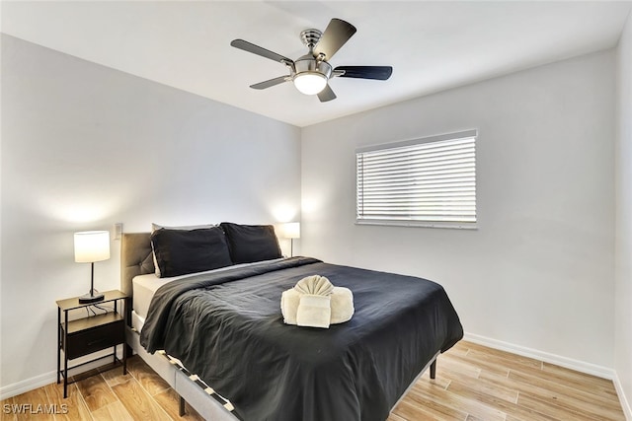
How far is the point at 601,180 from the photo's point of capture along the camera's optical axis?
2.31m

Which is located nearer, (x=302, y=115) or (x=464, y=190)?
(x=464, y=190)

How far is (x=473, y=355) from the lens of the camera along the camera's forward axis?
8.77 ft

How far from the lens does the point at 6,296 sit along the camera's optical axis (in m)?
2.09

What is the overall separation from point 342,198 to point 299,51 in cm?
210

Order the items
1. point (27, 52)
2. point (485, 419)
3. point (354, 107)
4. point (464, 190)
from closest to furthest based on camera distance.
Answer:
point (485, 419) < point (27, 52) < point (464, 190) < point (354, 107)

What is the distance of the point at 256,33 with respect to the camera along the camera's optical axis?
6.90 feet

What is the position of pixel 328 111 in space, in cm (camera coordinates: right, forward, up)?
(16, 383, 131)

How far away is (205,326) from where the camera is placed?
1646 millimetres

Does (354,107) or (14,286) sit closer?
(14,286)

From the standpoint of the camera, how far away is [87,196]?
2451 millimetres

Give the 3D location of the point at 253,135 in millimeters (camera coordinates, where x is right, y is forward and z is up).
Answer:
(-832, 3842, 996)

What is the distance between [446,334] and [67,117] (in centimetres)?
341

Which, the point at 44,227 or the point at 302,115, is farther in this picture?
the point at 302,115

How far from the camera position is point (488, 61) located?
2498 millimetres

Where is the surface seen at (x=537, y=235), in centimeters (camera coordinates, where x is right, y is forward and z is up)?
(198, 258, -22)

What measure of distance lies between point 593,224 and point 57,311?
4324 mm

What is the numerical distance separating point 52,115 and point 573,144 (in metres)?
4.24

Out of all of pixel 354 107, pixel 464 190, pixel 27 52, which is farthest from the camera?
pixel 354 107

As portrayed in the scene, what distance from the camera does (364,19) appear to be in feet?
6.44

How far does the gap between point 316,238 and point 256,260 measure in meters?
1.41

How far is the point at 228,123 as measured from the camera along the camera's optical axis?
354 centimetres

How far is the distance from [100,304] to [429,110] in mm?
3634
